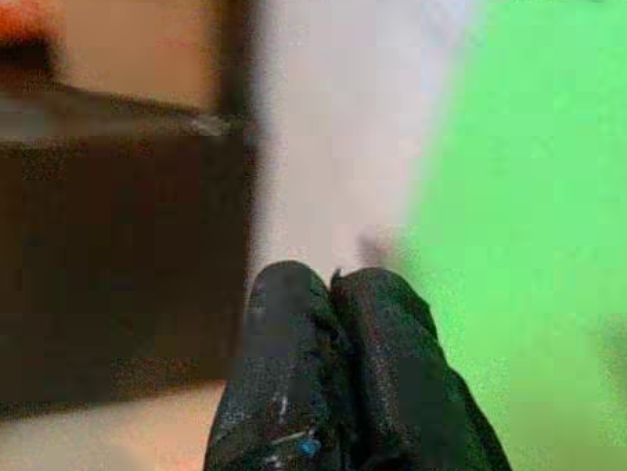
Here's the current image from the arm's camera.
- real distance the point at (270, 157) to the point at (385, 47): 0.289 metres
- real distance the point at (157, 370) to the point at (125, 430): 0.115 metres
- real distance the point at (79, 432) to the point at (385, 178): 0.700 metres
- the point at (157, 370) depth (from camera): 0.805 metres
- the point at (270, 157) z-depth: 0.616 metres
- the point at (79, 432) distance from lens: 0.823 metres
